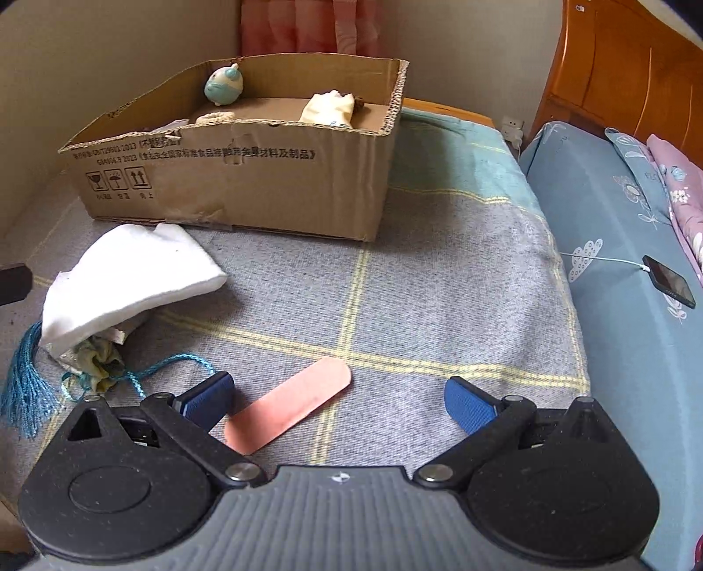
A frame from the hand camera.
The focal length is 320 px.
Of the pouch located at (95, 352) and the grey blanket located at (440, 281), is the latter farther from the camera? Yes.
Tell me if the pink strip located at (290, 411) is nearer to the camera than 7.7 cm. No.
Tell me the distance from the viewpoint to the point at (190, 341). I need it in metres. ~0.163 m.
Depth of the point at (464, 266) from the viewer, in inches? ~7.8 in.
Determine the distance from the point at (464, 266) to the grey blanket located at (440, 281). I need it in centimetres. ~2.3 cm.
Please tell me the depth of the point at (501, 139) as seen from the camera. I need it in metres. ~0.338 m.
